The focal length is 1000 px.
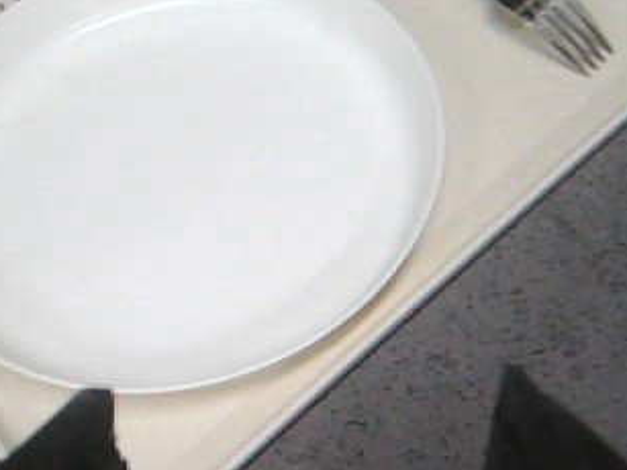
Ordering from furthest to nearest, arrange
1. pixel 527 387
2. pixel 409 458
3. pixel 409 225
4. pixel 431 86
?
pixel 431 86 > pixel 409 225 > pixel 409 458 > pixel 527 387

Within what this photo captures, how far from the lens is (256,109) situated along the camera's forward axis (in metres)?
0.36

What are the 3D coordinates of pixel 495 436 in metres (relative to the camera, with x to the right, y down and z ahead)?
(0.022, 0.024, 0.119)

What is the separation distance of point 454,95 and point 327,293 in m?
0.10

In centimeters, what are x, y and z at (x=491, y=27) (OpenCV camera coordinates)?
(6.7, -7.9, 38.0)

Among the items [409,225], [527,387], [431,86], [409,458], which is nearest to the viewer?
[527,387]

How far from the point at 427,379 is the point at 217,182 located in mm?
101

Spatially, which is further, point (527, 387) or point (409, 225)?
point (409, 225)

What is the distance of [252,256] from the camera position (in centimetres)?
33.1

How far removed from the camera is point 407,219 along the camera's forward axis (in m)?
0.33

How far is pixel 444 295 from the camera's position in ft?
1.06

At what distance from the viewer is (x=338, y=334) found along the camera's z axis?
1.028 feet

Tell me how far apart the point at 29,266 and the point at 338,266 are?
103mm

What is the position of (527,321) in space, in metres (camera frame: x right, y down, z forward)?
(0.068, 0.027, 0.316)

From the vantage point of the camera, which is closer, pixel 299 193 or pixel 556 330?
pixel 556 330

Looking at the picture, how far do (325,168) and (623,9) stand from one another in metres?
0.13

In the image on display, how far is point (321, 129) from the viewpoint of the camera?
0.36 metres

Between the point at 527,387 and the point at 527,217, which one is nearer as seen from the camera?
the point at 527,387

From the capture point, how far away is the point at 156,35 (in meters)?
0.39

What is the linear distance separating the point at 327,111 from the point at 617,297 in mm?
119

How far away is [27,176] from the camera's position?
0.36 m

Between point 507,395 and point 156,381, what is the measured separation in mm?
202

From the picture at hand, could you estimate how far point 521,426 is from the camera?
4.32 inches
